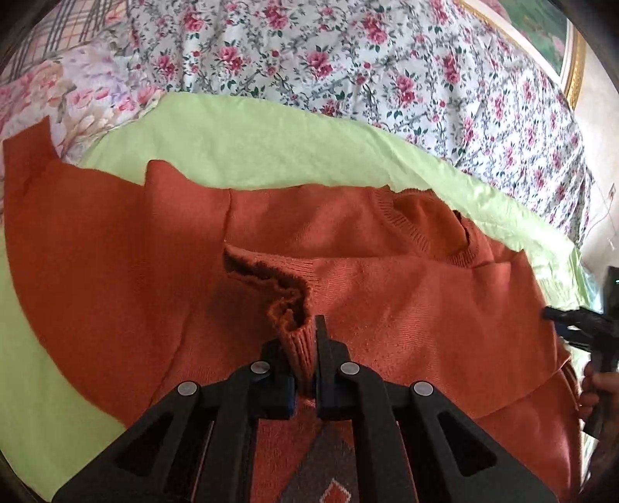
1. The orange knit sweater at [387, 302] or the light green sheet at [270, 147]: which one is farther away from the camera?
The light green sheet, by depth.
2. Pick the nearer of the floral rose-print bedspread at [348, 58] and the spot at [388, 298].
It's the spot at [388, 298].
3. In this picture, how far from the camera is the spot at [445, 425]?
The depth is 5.2 centimeters.
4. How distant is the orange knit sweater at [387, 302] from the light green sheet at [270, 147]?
22.3 centimeters or so.
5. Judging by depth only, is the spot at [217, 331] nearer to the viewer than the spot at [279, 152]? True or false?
True
